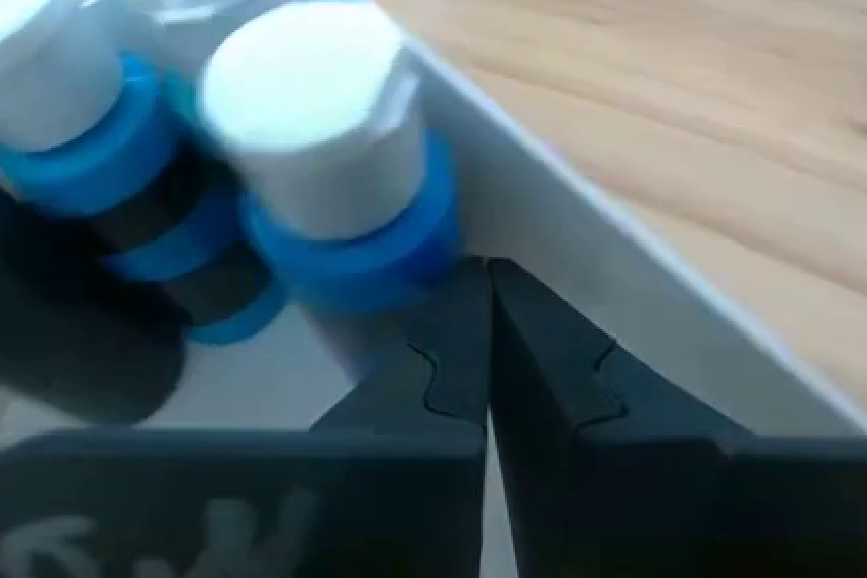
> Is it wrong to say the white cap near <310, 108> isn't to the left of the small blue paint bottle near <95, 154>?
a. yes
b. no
b. no
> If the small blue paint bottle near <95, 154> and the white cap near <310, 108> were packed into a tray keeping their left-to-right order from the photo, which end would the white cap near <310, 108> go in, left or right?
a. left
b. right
b. right
